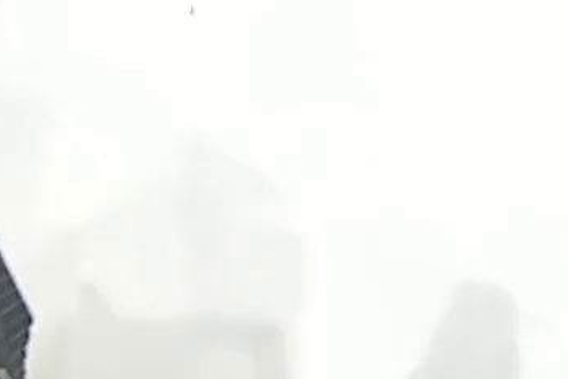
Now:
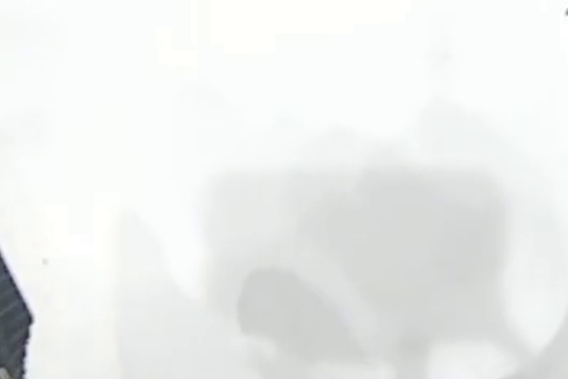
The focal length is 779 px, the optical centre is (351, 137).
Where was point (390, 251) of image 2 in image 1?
[530, 376]
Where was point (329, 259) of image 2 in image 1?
[486, 378]
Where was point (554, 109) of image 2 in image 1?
out of view
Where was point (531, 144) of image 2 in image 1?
out of view
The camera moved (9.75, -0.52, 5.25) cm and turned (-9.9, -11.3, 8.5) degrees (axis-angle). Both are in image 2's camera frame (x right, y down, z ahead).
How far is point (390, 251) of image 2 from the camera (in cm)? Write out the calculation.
Match in image 1: (530, 376)
Lens distortion: small
Corrected for the turn = (530, 376) rotated by (9.9, 11.3, -8.5) degrees = (717, 205)
Parallax in x = 717 − 390 = 327 px
Pixels from centre = 717 − 351 = 366 px
Depth = (focal length × move right − pixels from centre × move ahead) / parallax = (779 × 9.75 − 366 × 5.25) / 327 = (7595.25 − 1921.5) / 327 = 5673.75 / 327 = 17.4 cm
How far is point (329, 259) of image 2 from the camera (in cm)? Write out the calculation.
Match in image 1: (486, 378)
Lens distortion: small
Corrected for the turn = (486, 378) rotated by (9.9, 11.3, -8.5) degrees = (670, 212)
Parallax in x = 670 − 329 = 341 px
Pixels from centre = 670 − 351 = 319 px
Depth = (focal length × move right − pixels from centre × move ahead) / parallax = (779 × 9.75 − 319 × 5.25) / 341 = (7595.25 − 1674.75) / 341 = 5920.5 / 341 = 17.4 cm
